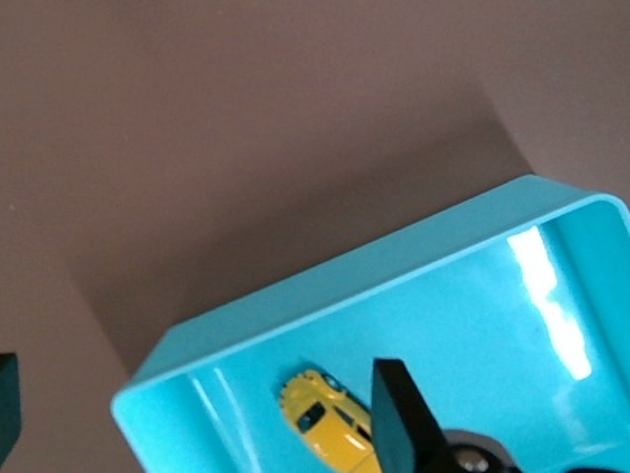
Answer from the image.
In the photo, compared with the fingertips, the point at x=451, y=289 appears higher.
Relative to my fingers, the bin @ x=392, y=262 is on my right.
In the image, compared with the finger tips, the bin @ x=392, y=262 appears higher.
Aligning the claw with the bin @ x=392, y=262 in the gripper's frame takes 0.105 meters to the right and 0.030 meters down.
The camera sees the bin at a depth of 0.363 meters.
